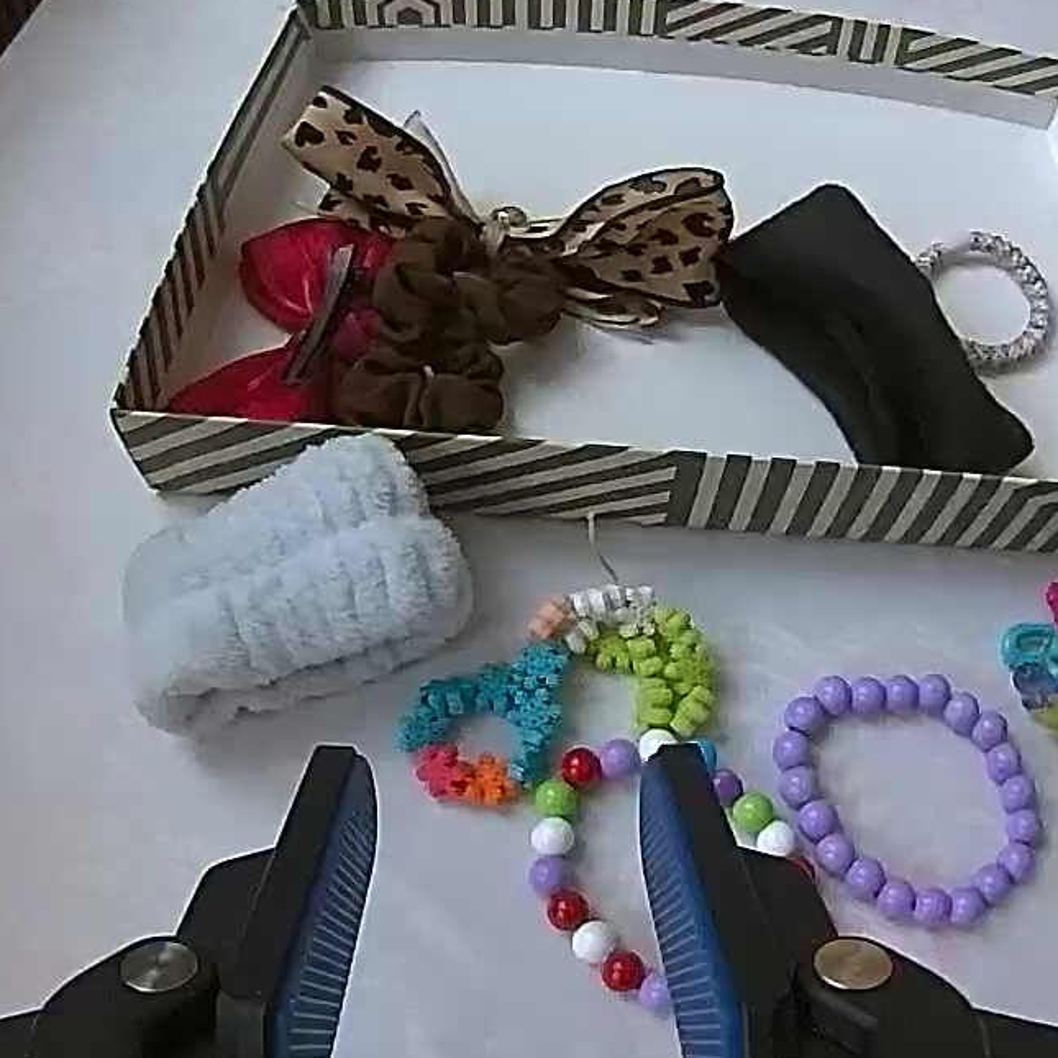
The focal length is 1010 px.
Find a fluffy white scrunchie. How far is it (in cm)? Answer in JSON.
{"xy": [314, 579], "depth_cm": 21.9}
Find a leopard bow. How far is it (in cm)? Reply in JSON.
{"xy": [633, 255], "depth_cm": 30.3}
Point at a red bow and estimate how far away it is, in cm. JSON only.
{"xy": [286, 269], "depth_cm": 30.9}
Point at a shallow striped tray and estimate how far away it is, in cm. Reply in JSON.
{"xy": [186, 455], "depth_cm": 26.0}
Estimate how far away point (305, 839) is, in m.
0.098
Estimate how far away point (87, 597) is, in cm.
26.1
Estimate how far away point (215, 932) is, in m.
0.084
